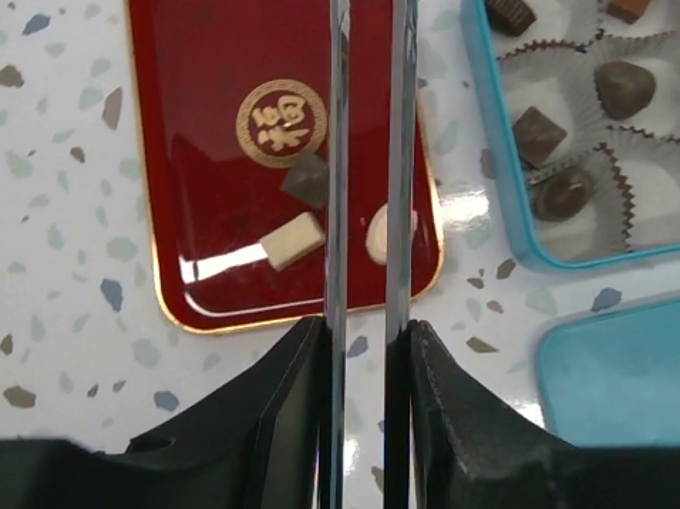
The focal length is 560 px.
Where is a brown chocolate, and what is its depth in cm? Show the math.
Location: (537, 134)
Edges: (517, 122), (552, 151)
Span in pixels = √((552 - 517)² + (151 - 122)²) = 45 px
Real span ≈ 2.6 cm
Depth = focal length × real span / span in pixels = 560 × 2.6 / 45 = 32.4 cm
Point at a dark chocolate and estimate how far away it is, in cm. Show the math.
Location: (625, 86)
Edges: (599, 97), (655, 78)
Span in pixels = √((655 - 599)² + (97 - 78)²) = 59 px
Real span ≈ 3.3 cm
Depth = focal length × real span / span in pixels = 560 × 3.3 / 59 = 31.3 cm
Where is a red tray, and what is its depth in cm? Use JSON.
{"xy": [231, 7], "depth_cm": 35.1}
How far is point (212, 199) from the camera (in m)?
0.338
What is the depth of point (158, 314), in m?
0.336
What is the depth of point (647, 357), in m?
0.318
